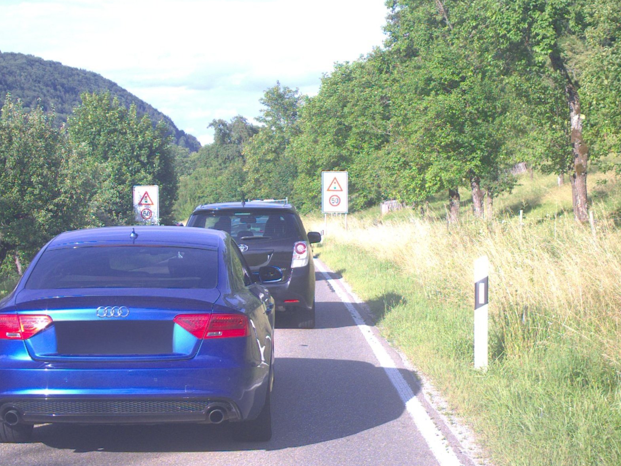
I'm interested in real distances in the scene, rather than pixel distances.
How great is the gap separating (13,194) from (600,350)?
34.4m

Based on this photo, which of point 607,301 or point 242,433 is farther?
point 607,301

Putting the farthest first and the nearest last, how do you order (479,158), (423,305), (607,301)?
(479,158)
(423,305)
(607,301)

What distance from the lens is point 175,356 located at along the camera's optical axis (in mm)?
7758

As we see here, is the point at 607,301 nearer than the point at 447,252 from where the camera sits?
Yes

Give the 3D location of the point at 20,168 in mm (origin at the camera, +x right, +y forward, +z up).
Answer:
(-9426, 44092, 2087)

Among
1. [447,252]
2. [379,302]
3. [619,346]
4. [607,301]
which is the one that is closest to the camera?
[619,346]

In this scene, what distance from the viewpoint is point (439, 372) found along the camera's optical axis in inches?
484

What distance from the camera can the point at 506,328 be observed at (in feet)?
44.4

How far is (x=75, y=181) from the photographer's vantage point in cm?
4413

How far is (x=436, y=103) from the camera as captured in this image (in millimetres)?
38897

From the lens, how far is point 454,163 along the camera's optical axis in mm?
39076

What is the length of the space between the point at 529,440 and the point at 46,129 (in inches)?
1453

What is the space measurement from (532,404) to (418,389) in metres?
2.09

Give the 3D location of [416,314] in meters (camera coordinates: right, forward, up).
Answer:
(1.34, 17.30, -1.03)

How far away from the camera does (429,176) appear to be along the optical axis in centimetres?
4384

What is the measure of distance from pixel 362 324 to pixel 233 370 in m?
10.3

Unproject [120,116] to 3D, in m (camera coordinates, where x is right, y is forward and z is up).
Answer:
(-10.47, 74.64, 6.34)

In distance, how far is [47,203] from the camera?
43.9 m

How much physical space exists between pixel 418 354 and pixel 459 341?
587mm

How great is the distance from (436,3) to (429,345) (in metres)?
27.3

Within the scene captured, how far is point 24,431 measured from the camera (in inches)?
316

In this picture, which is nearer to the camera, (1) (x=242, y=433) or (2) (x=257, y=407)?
(2) (x=257, y=407)
